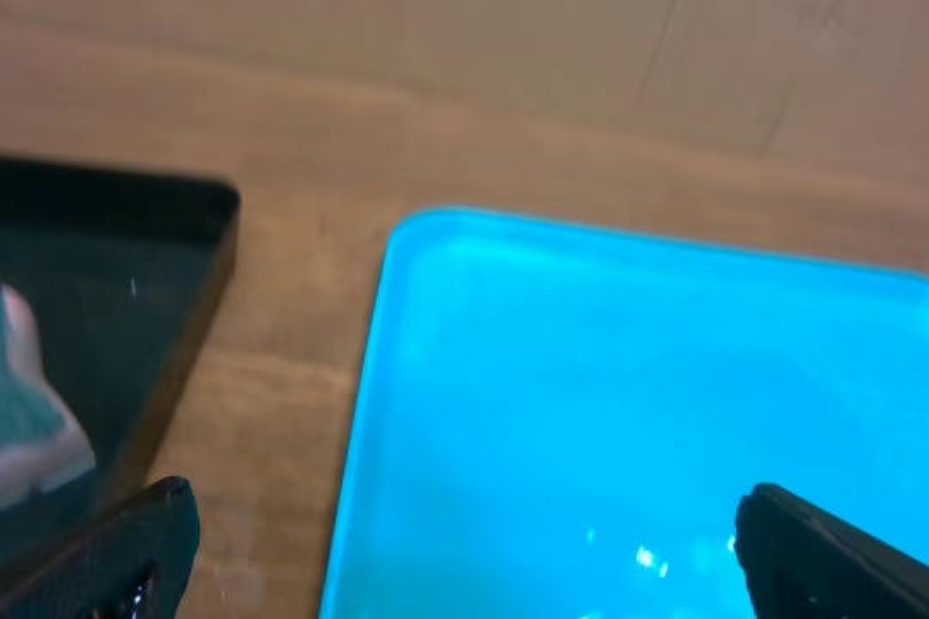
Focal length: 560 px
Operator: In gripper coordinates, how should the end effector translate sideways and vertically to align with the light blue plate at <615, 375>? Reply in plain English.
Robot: The alignment correction needed for the light blue plate at <615, 375> in the gripper frame is 7.7 cm to the right and 8.7 cm down.
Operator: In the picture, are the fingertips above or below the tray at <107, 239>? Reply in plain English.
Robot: The fingertips appear below the tray at <107, 239> in the picture.
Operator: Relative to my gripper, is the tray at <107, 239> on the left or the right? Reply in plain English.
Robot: To line up with the tray at <107, 239>, the gripper must shift left.
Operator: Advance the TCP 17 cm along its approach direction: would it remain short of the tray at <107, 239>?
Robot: Yep
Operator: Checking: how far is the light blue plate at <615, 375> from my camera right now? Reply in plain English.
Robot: The light blue plate at <615, 375> lies at roughly 29.3 cm from the camera.
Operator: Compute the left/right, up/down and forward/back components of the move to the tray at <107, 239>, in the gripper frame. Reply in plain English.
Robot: In the end effector's frame, the offset from the fingertips to the tray at <107, 239> is 20.2 cm to the left, 2.8 cm down and 22.4 cm forward.
